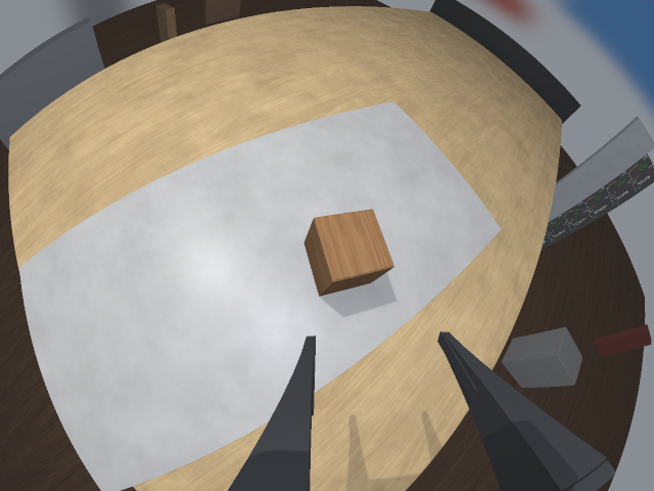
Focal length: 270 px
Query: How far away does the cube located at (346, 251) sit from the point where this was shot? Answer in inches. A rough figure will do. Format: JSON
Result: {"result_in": 8}
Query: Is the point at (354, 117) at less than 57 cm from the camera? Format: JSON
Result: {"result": true}
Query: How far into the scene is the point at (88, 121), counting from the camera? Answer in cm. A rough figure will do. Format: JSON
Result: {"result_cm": 26}
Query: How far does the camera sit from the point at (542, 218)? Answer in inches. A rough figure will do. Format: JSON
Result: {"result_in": 16}
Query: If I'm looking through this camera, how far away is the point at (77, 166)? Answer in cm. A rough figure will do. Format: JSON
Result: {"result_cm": 23}
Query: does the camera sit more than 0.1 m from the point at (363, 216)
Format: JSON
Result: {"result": true}
